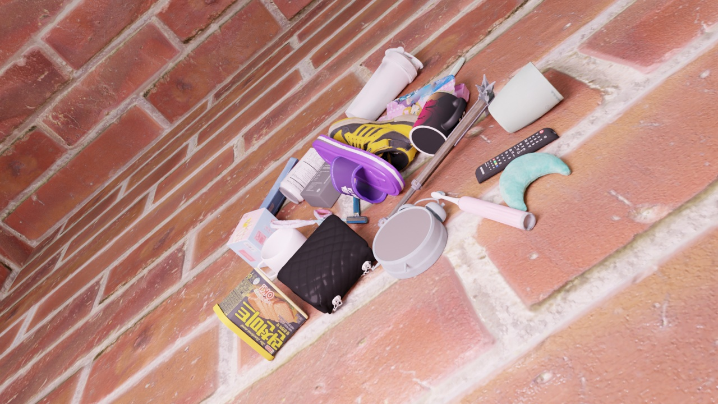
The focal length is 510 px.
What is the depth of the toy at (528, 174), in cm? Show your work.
Edge pixels: (504, 201), (557, 156)
Actual size across the view ≈ 10.7 cm
Apparent size = √((557 - 504)² + (201 - 156)²) = 70 px
Distance from the camera = focal length · actual size / apparent size = 510 · 10.7 / 70 = 78.0 cm
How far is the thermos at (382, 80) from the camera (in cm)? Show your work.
Edge pixels: (401, 47), (349, 117)
Actual size across the view ≈ 22.2 cm
Apparent size = √((401 - 349)² + (117 - 47)²) = 87 px
Distance from the camera = focal length · actual size / apparent size = 510 · 22.2 / 87 = 130.1 cm
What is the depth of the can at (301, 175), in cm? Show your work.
Edge pixels: (320, 156), (286, 197)
Actual size across the view ≈ 13.1 cm
Apparent size = √((320 - 286)² + (197 - 156)²) = 53 px
Distance from the camera = focal length · actual size / apparent size = 510 · 13.1 / 53 = 126.1 cm
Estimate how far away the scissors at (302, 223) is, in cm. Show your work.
Edge pixels: (273, 228), (333, 213)
Actual size across the view ≈ 12.6 cm
Apparent size = √((333 - 273)² + (228 - 213)²) = 62 px
Distance from the camera = focal length · actual size / apparent size = 510 · 12.6 / 62 = 103.6 cm
